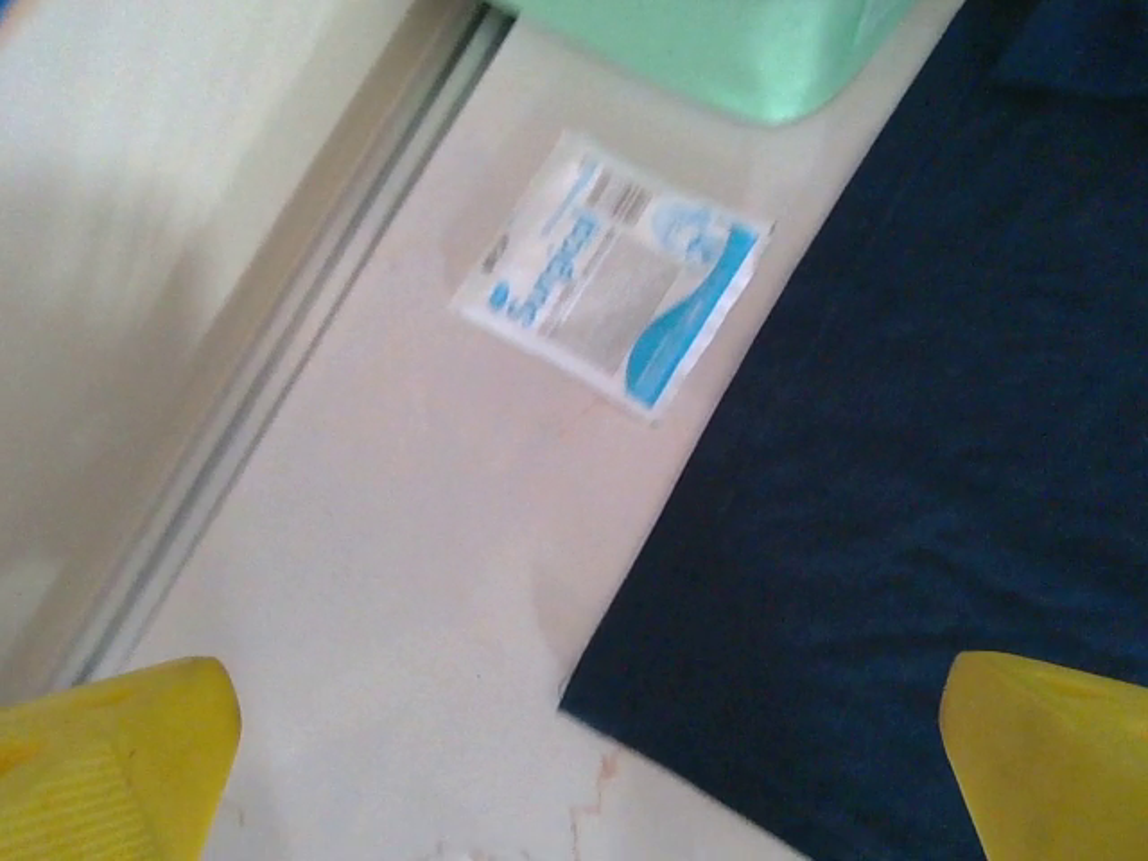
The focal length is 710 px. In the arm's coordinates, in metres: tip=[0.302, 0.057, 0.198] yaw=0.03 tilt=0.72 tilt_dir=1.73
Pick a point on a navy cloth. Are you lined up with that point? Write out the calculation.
Navy cloth: at (910, 488)
Going straight down, the gripper lands at: (645, 645)
Gap right in the picture ≈ 0.102 m
Gap up in the picture ≈ 0.055 m
Picture right, in the arm's axes = (cos(yaw), sin(yaw)) = (cos(0.03), sin(0.03)) = (1.000, 0.030)
Picture up, in the arm's axes = (-sin(yaw), cos(yaw)) = (-0.030, 1.000)
Move = gap right * picture right + gap up * picture up = 0.102 * (1.000, 0.030) + 0.055 * (-0.030, 1.000) = (0.100, 0.058) m
New position = tip + move = (0.302, 0.057) + (0.100, 0.058) = (0.402, 0.115) m
Distance to move = sqrt(0.100^2 + 0.058^2) = 0.116 m
Lined up (within 0.02 m)? 0.116 >= 0.02, so no
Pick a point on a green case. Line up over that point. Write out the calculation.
Green case: at (766, 61)
Going straight down, the gripper lands at: (645, 645)
Gap right in the picture ≈ 0.059 m
Gap up in the picture ≈ 0.219 m
Picture right, in the arm's axes = (cos(yaw), sin(yaw)) = (cos(0.03), sin(0.03)) = (1.000, 0.030)
Picture up, in the arm's axes = (-sin(yaw), cos(yaw)) = (-0.030, 1.000)
Move = gap right * picture right + gap up * picture up = 0.059 * (1.000, 0.030) + 0.219 * (-0.030, 1.000) = (0.052, 0.221) m
New position = tip + move = (0.302, 0.057) + (0.052, 0.221) = (0.354, 0.278) m
Distance to move = sqrt(0.052^2 + 0.221^2) = 0.227 m
Already lined up (within 0.02 m)? 0.227 >= 0.02, so no
